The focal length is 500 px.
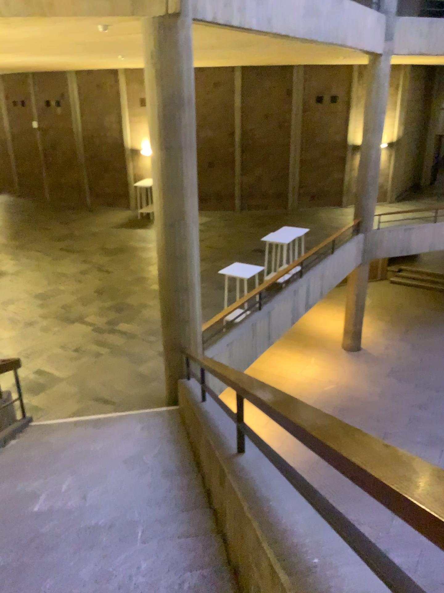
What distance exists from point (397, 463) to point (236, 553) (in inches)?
53.9

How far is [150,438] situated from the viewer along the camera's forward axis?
472 centimetres

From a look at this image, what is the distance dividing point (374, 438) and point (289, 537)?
69cm

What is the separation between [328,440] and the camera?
1.10 m

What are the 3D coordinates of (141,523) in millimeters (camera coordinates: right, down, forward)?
(-462, 1345, 2859)

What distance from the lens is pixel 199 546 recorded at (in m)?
2.38

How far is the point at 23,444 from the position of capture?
15.9ft

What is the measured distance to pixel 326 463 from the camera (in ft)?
3.94

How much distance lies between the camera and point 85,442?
4773mm

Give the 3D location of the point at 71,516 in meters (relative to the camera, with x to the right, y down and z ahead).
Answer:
(-0.91, 1.38, 3.02)

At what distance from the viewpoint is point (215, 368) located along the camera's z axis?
263 cm

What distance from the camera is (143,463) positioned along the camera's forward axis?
3.95 m

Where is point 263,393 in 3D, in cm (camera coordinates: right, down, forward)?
(15, 36, 172)

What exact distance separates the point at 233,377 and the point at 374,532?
1038 millimetres

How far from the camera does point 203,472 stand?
123 inches
